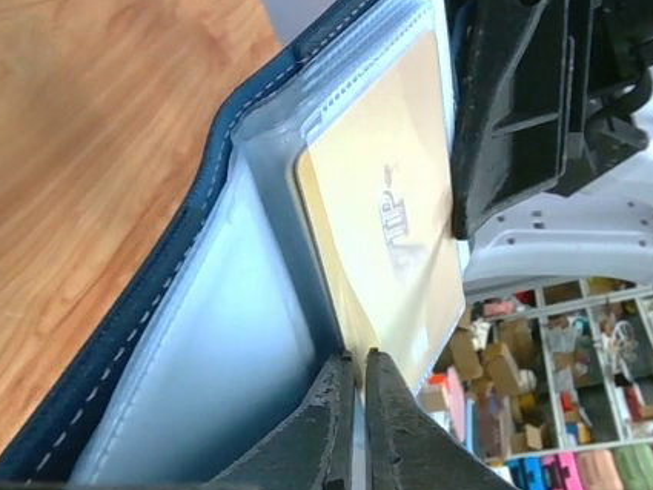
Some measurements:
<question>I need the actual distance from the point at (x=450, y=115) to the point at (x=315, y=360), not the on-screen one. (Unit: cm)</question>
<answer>Approx. 7.7 centimeters</answer>
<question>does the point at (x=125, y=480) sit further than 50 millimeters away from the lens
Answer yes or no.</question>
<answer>Yes</answer>
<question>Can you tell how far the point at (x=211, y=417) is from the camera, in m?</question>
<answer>Approx. 0.105 meters</answer>
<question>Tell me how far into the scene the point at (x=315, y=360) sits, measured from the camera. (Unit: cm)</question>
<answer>Approx. 13.4 centimeters</answer>
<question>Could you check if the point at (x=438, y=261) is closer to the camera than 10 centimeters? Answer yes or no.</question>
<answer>No</answer>
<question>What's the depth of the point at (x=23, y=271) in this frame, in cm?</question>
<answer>Approx. 30.2 centimeters</answer>
